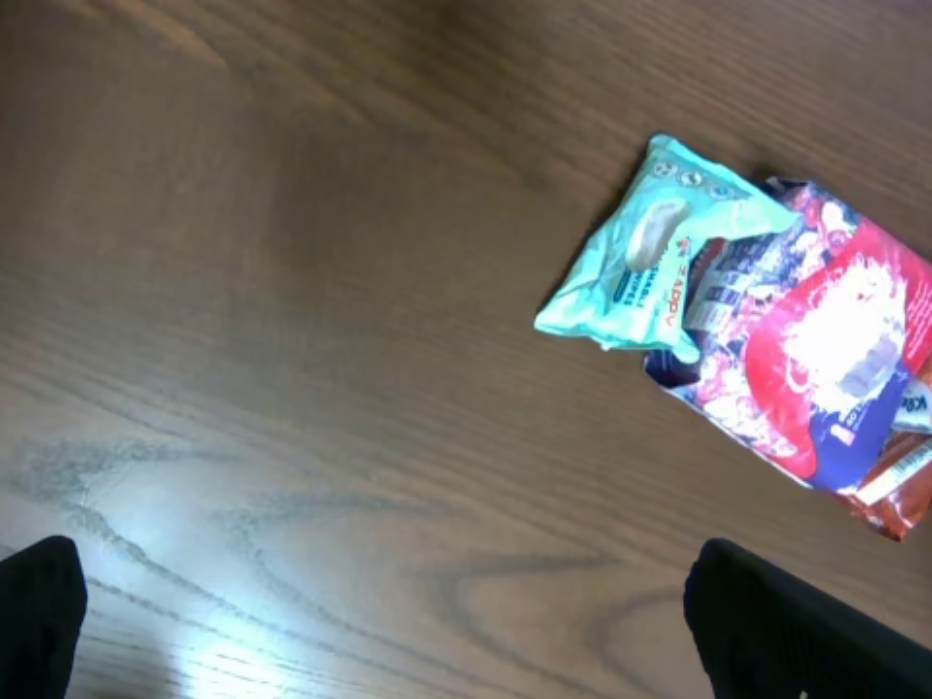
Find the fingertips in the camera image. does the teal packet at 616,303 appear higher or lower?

higher

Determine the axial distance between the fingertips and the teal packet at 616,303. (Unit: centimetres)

22.3 centimetres

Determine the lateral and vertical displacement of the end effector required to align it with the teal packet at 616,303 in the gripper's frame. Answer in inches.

4.6 inches right / 1.8 inches down

